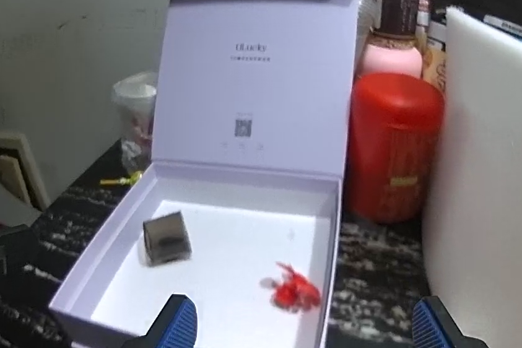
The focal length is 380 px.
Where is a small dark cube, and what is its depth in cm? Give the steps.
Position in the image: (166, 238)
Edge pixels: (160, 216), (170, 262)
Size in pixels = sqrt((170 - 160)^2 + (262 - 216)^2) = 47 px
Physical size: about 4.7 cm
Distance = focal length * physical size / size in pixels = 380 * 4.7 / 47 = 38.0 cm
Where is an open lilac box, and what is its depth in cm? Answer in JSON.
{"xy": [77, 302], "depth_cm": 28.9}
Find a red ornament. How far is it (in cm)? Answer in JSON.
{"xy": [292, 287], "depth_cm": 33.1}
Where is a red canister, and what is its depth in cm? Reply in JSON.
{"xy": [392, 146], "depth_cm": 37.1}
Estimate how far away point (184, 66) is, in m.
0.405
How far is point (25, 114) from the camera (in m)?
0.754
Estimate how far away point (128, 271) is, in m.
0.361
